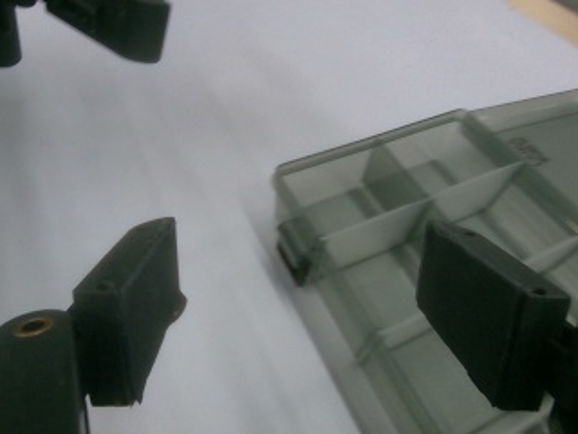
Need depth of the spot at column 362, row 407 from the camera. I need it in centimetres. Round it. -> about 18 cm
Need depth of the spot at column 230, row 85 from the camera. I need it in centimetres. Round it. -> about 31 cm
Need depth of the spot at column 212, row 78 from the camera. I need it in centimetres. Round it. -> about 31 cm
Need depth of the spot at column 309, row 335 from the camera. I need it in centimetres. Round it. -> about 20 cm
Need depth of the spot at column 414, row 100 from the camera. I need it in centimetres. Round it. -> about 31 cm
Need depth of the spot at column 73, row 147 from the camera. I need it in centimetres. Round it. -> about 26 cm
